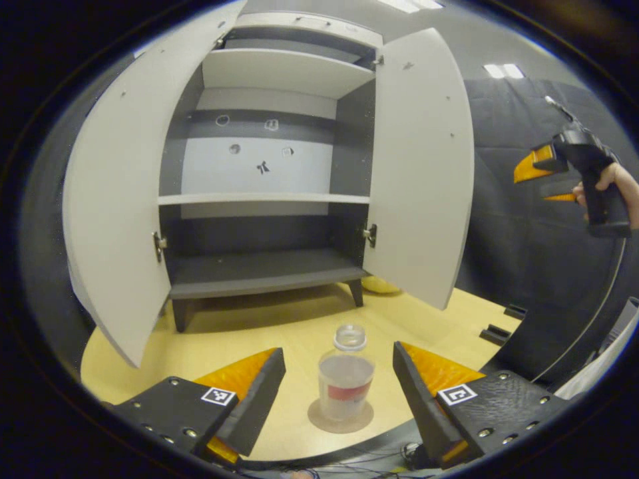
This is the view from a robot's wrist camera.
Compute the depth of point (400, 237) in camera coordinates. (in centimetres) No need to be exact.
41
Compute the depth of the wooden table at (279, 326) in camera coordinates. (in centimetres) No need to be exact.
41
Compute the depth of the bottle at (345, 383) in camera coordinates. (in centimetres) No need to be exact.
14
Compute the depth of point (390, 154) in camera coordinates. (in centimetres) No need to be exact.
43
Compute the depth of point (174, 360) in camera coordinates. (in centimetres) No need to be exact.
26
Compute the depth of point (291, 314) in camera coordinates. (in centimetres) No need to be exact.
47
